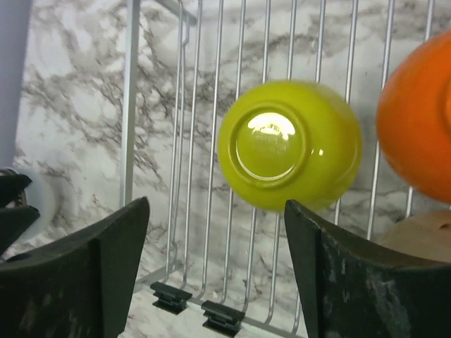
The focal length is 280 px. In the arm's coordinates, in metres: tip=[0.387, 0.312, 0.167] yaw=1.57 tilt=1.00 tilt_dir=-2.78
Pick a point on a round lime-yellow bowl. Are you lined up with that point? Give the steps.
Round lime-yellow bowl: at (290, 136)
Going straight down, the gripper lands at: (257, 200)
Gap right in the image ≈ 0.028 m
Gap up in the image ≈ 0.042 m
Image right, in the arm's axes = (cos(yaw), sin(yaw)) = (cos(1.57), sin(1.57)) = (0.001, 1.000)
Image up, in the arm's axes = (-sin(yaw), cos(yaw)) = (-1.000, 0.001)
Move = gap right · image right + gap up · image up = 0.028 · (0.001, 1.000) + 0.042 · (-1.000, 0.001) = (-0.042, 0.028) m
New position = tip + move = (0.387, 0.312) + (-0.042, 0.028) = (0.345, 0.340) m
Distance to move = √((-0.042)² + 0.028²) = 0.050 m
Lined up (within 0.02 m)? 0.050 ≥ 0.02, so no
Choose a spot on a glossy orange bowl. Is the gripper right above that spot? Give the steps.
Glossy orange bowl: at (414, 109)
Going straight down, the gripper lands at: (257, 200)
Gap right in the image ≈ 0.097 m
Gap up in the image ≈ 0.054 m
Image right, in the arm's axes = (cos(yaw), sin(yaw)) = (cos(1.57), sin(1.57)) = (0.001, 1.000)
Image up, in the arm's axes = (-sin(yaw), cos(yaw)) = (-1.000, 0.001)
Move = gap right · image right + gap up · image up = 0.097 · (0.001, 1.000) + 0.054 · (-1.000, 0.001) = (-0.054, 0.097) m
New position = tip + move = (0.387, 0.312) + (-0.054, 0.097) = (0.333, 0.409) m
Distance to move = √((-0.054)² + 0.097²) = 0.111 m
Lined up (within 0.02 m)? 0.111 ≥ 0.02, so no
